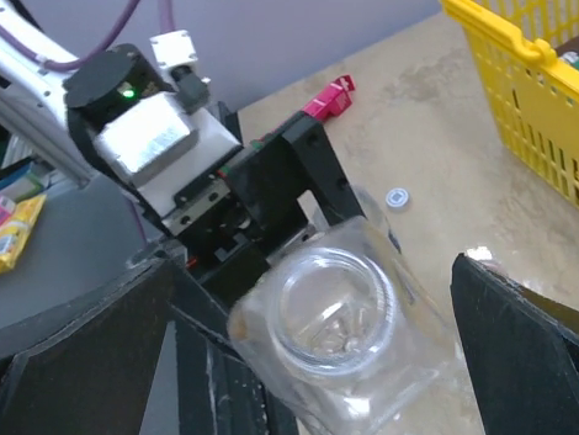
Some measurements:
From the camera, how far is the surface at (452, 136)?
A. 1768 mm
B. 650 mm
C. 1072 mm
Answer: B. 650 mm
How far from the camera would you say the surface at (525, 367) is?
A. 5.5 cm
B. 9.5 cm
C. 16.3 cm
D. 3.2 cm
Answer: B. 9.5 cm
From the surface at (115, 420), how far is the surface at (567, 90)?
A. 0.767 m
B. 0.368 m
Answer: B. 0.368 m
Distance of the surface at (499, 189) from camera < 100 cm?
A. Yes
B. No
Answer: A. Yes
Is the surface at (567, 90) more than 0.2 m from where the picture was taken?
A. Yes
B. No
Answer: A. Yes
